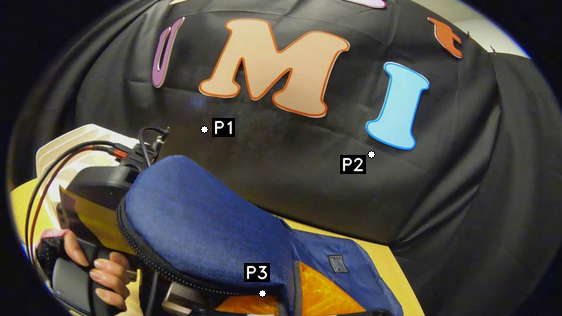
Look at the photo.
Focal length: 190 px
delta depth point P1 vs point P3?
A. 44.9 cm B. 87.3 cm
A. 44.9 cm

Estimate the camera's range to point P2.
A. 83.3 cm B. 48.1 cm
B. 48.1 cm

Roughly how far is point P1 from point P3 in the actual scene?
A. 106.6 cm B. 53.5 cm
B. 53.5 cm

